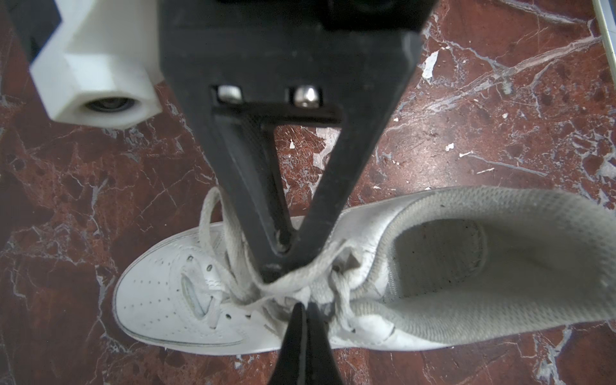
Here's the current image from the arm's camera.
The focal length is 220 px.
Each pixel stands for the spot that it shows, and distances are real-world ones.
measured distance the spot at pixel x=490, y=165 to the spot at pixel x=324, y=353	21 cm
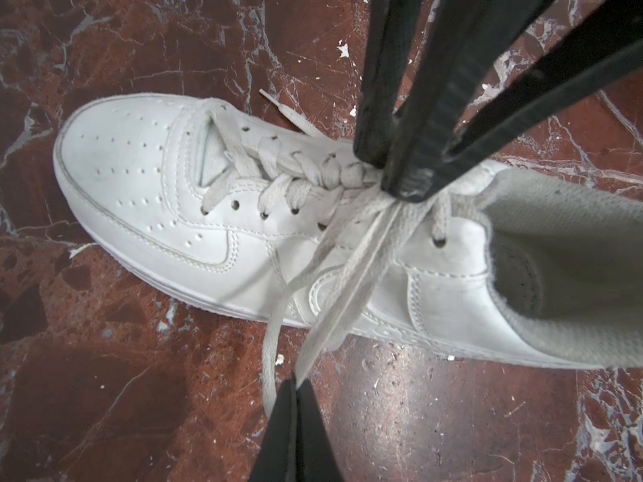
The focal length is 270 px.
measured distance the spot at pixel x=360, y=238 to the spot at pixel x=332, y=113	15 cm
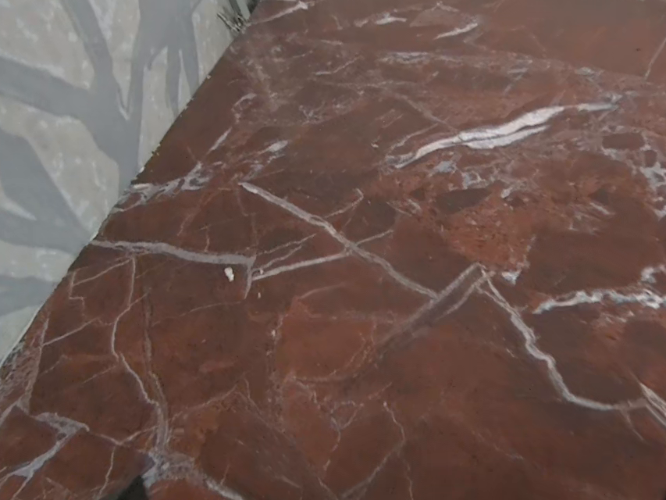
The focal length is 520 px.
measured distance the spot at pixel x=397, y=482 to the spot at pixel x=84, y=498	12 cm
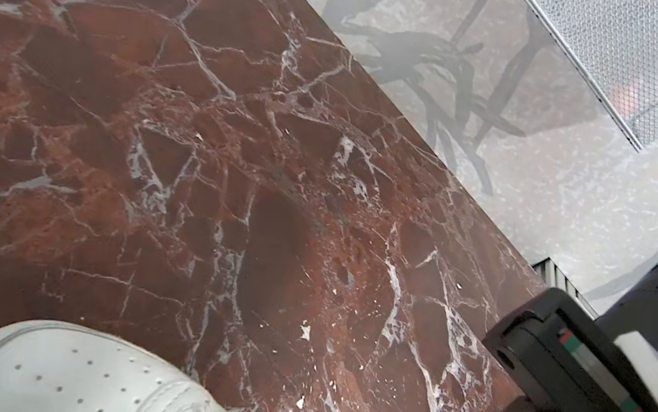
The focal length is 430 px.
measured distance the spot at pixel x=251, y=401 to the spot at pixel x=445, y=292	27 cm
